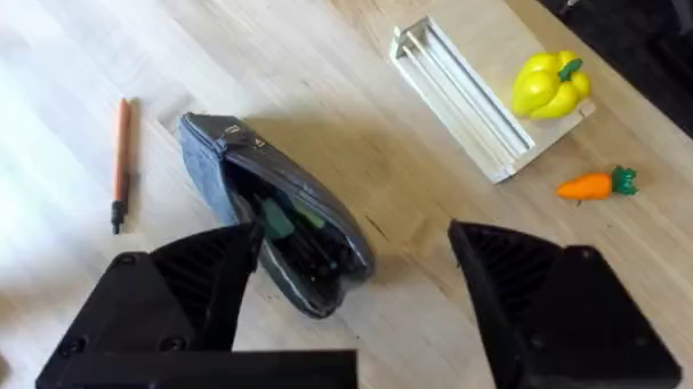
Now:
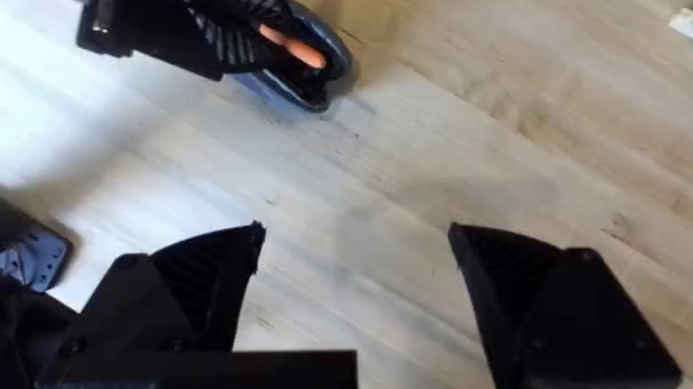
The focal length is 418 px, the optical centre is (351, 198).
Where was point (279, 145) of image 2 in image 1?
[270, 324]
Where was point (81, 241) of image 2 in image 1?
[7, 368]
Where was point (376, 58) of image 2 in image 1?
[398, 260]
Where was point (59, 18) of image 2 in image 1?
[81, 124]
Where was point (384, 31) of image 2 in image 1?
[413, 234]
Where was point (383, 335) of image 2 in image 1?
out of view
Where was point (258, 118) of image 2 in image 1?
[257, 287]
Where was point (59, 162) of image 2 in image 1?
[20, 273]
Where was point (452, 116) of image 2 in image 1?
[464, 345]
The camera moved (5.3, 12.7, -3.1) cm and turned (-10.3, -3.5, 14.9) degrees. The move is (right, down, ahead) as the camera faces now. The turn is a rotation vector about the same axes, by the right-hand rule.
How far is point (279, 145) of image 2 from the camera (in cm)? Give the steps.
Match in image 1: (270, 324)
Lens distortion: small
With the camera's turn undone = (270, 324) rotated by (10.3, 3.5, -14.9) degrees = (323, 258)
Disparity in y = 258 - 145 = 113 px
Pixels from centre = 258 - 198 = 60 px
Depth = (focal length × move down - pixels from centre × move ahead) / disparity = (418 × 12.7 - 60 × (-3.1)) / 113 = (5308.6 - (-186)) / 113 = 5494.6 / 113 = 48.6 cm
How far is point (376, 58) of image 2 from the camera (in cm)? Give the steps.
Match in image 1: (398, 260)
Lens distortion: small
With the camera's turn undone = (398, 260) rotated by (10.3, 3.5, -14.9) degrees = (428, 168)
Disparity in y = 168 - 58 = 110 px
Pixels from centre = 168 - 198 = -30 px
Depth = (focal length × move down - pixels from centre × move ahead) / disparity = (418 × 12.7 - (-30) × (-3.1)) / 110 = (5308.6 - 93) / 110 = 5215.6 / 110 = 47.4 cm
